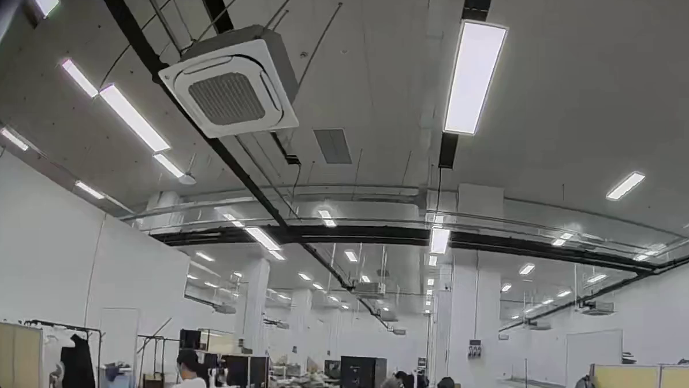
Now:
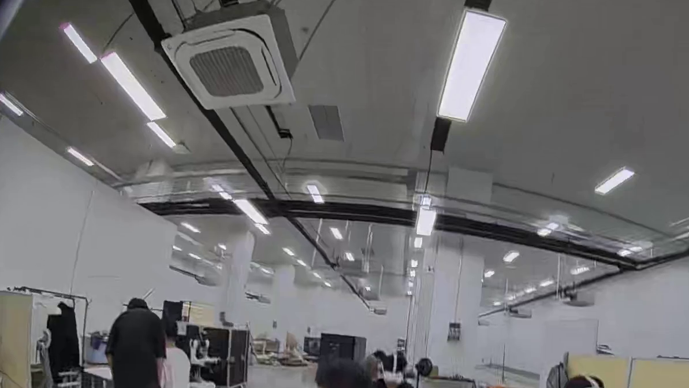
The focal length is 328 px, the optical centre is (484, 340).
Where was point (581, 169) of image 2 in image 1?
[592, 177]
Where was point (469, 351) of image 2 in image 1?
[491, 367]
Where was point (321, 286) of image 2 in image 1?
[339, 309]
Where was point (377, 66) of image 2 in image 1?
[379, 86]
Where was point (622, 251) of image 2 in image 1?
[638, 256]
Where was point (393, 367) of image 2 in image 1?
[414, 386]
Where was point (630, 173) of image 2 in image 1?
[641, 177]
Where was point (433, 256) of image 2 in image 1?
[449, 273]
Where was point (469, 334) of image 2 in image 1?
[490, 350]
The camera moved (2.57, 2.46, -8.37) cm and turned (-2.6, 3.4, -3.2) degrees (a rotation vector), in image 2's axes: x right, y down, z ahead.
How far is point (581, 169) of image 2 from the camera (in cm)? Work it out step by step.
Same point in image 1: (592, 177)
Lens distortion: too large to triangulate
Depth ≈ 602.7 cm
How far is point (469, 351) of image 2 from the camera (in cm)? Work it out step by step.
Same point in image 1: (491, 367)
Lens distortion: small
With the camera's turn undone = (491, 367) rotated by (2.6, -3.4, 3.2) degrees = (470, 352)
Shift in x = 470 − 469 = 1 px, too small to triangulate
Depth ≈ 666.1 cm
